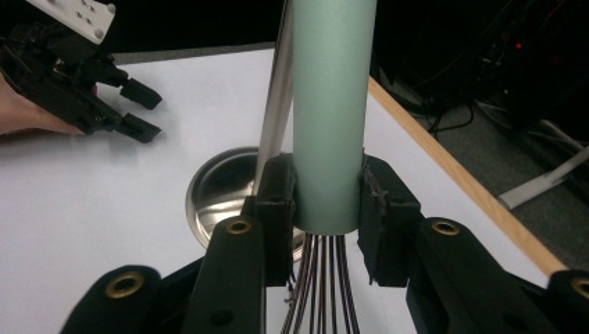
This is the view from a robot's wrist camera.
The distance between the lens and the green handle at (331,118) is 8.9 cm.
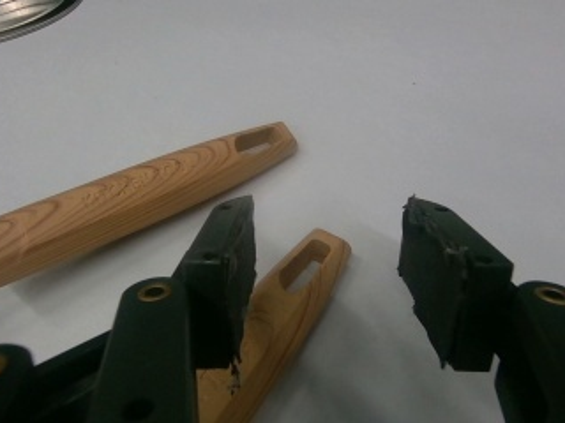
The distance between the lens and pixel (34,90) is 21.7 cm.
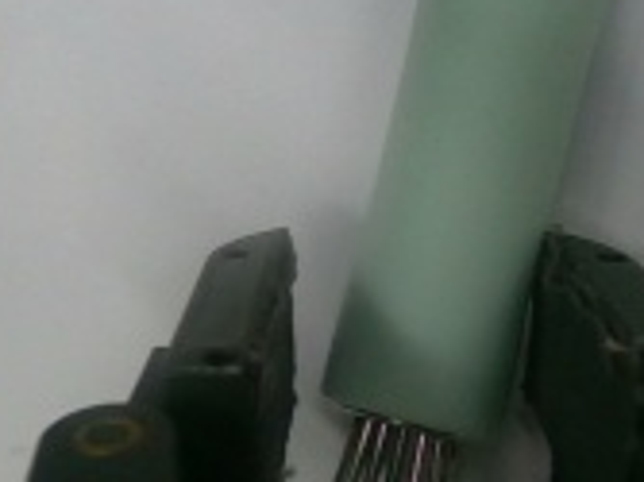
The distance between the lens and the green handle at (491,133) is 9.2 cm.
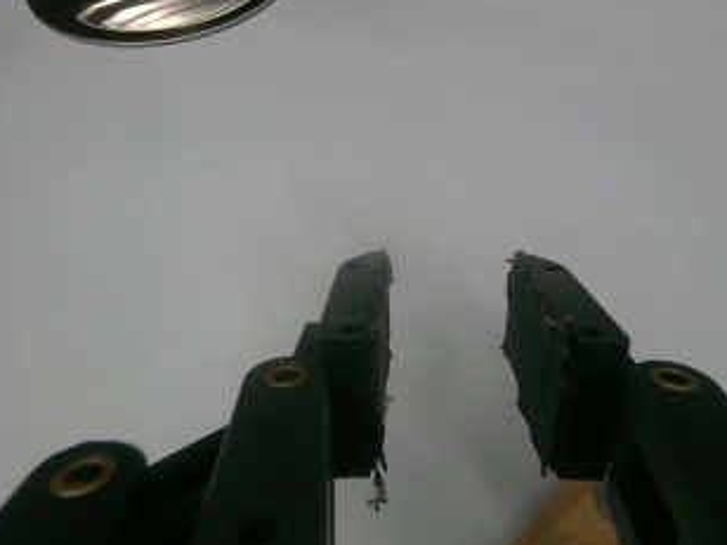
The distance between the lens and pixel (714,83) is 23.1 cm.
